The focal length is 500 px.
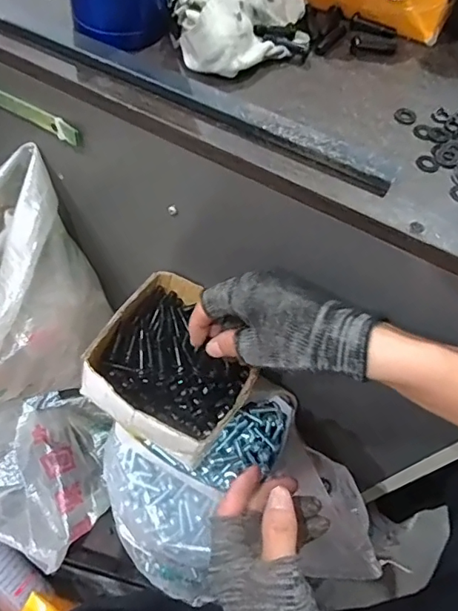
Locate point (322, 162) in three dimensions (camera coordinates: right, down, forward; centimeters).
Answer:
(6.2, -9.8, 35.1)

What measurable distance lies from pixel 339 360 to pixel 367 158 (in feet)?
0.45

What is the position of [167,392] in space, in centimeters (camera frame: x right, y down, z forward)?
(-6.0, 8.3, 47.1)

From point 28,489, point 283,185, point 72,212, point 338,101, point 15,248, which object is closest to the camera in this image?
point 283,185

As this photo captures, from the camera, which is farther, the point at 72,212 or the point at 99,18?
the point at 72,212

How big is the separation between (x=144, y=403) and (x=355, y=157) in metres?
0.28

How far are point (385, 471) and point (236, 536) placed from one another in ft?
0.85

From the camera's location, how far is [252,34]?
39.5cm

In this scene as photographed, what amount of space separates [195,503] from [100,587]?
30.9 centimetres

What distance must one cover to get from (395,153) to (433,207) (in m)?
0.05

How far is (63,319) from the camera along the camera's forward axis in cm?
51.4

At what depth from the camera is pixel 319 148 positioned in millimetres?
347

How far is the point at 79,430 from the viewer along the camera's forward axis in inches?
29.70

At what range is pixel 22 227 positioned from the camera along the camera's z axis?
1.512 ft

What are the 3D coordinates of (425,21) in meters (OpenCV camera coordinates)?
(0.160, -0.234, 0.433)

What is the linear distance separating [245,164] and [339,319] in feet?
0.41

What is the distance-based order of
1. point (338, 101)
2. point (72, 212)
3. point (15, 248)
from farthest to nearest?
point (72, 212)
point (15, 248)
point (338, 101)

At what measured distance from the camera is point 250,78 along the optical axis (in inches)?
15.76

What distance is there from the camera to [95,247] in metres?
0.55

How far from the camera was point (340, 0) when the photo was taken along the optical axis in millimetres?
437

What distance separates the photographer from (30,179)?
0.46 m

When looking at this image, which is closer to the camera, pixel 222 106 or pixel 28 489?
pixel 222 106

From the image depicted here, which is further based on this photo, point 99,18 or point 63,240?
point 63,240
